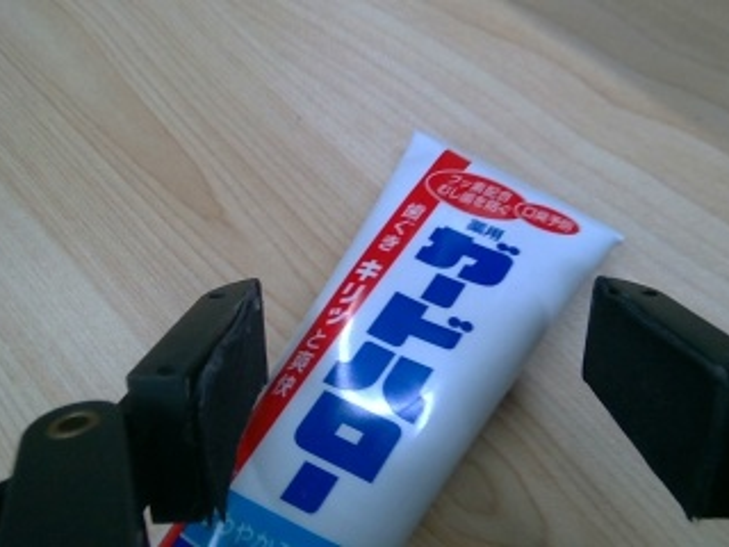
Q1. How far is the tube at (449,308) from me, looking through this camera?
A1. 0.106 meters

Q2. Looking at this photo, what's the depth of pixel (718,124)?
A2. 0.141 meters

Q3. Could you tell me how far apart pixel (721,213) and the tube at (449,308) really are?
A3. 0.088 meters

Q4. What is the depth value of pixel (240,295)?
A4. 0.087 meters

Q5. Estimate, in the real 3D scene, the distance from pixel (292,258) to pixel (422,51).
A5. 0.079 meters

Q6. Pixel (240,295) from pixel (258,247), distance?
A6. 0.057 meters

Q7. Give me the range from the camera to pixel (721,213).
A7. 0.133 meters

